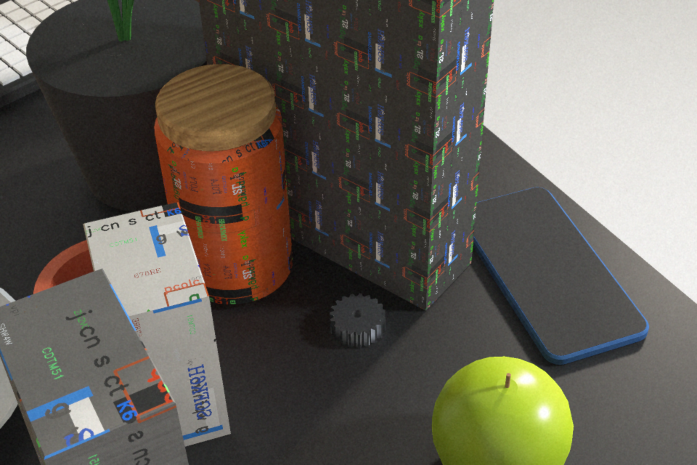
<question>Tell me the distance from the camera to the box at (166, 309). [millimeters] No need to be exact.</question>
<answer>573mm.</answer>
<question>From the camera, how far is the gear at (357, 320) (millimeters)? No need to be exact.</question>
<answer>711mm.</answer>
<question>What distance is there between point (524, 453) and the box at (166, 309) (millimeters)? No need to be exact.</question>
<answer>208mm.</answer>
